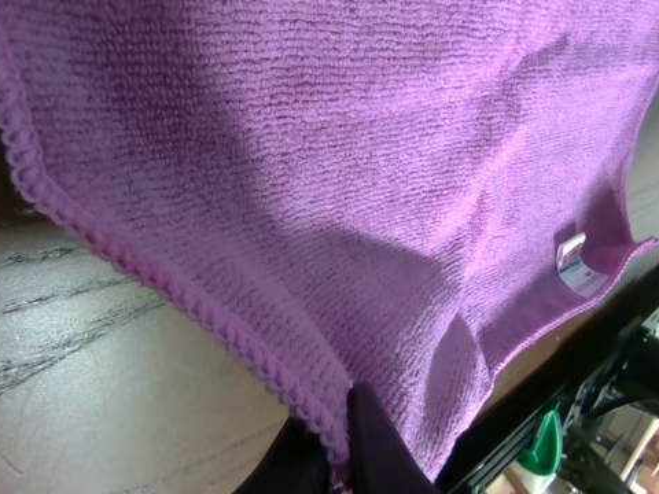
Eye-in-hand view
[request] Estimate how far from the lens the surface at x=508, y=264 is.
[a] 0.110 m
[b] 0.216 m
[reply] b
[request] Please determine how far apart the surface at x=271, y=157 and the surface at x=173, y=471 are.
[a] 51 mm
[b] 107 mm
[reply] b
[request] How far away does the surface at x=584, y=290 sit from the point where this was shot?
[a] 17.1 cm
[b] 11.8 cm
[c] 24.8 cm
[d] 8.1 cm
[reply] c
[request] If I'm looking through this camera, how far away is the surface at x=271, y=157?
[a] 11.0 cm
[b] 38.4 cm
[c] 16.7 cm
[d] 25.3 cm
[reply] a
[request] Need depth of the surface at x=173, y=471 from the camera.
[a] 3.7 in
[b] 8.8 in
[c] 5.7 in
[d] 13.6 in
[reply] c
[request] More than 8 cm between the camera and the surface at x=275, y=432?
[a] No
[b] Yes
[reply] b
